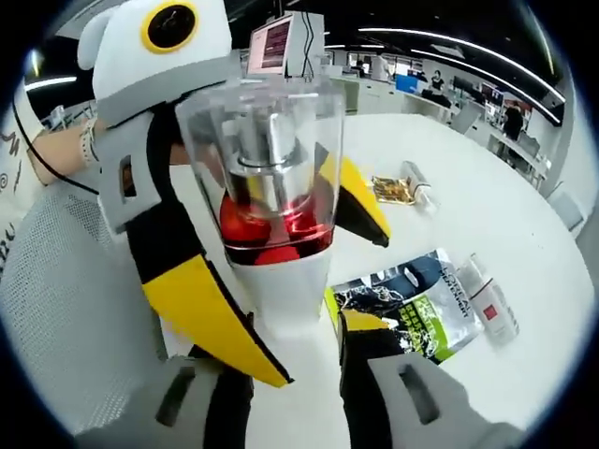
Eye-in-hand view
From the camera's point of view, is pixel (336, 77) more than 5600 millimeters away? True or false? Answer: False
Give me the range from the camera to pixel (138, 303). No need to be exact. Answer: 163 millimeters
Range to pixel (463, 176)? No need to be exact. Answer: 333 millimeters
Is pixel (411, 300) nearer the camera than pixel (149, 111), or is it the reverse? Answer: Pixel (149, 111)
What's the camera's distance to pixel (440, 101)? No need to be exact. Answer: 1474 millimeters
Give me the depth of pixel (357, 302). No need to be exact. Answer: 165 millimeters
